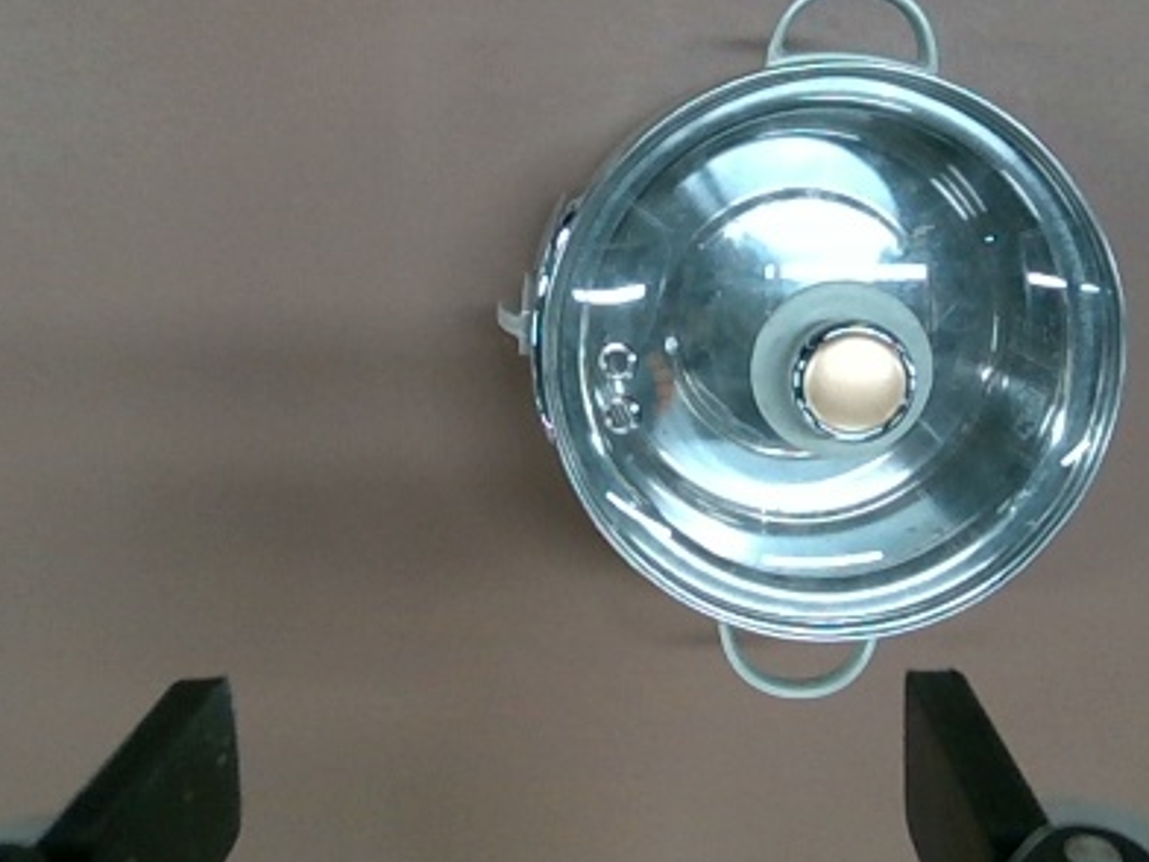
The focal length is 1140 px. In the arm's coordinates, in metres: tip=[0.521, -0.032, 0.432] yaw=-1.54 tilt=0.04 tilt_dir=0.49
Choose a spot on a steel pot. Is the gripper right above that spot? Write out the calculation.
Steel pot: at (819, 326)
Going straight down, the gripper lands at: (631, 346)
Error right in the image ≈ 0.074 m
Error up in the image ≈ 0.020 m
Image right, in the arm's axes = (cos(yaw), sin(yaw)) = (cos(-1.54), sin(-1.54)) = (0.031, -1.000)
Image up, in the arm's axes = (-sin(yaw), cos(yaw)) = (1.000, 0.031)
Move = error right * image right + error up * image up = 0.074 * (0.031, -1.000) + 0.020 * (1.000, 0.031) = (0.022, -0.073) m
Target = tip + move = (0.521, -0.032) + (0.022, -0.073) = (0.543, -0.105) m
Distance to move = sqrt(0.022^2 + (-0.073)^2) = 0.076 m
Lined up (within 0.02 m)? 0.076 >= 0.02, so no
